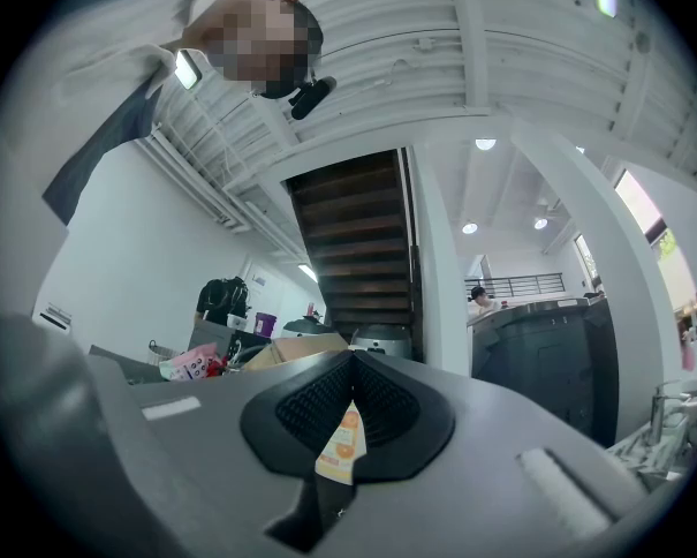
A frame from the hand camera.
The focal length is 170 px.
Seen from the camera, which is farther off, point <242, 329> or point <334, 179>?
point <334, 179>
Depth reading at point <504, 166>? Measure in metres. Roughly is fine.
2.9 m
Pick the nearer of point <319, 280> and point <404, 270>.
point <404, 270>
What's the depth of point <406, 157> in this frame? Measure in metres. Roughly is fine.
1.5 m
I want to know how far point <212, 191> is from the camera. Measure in metres. Roughly is fine.
1.7 m
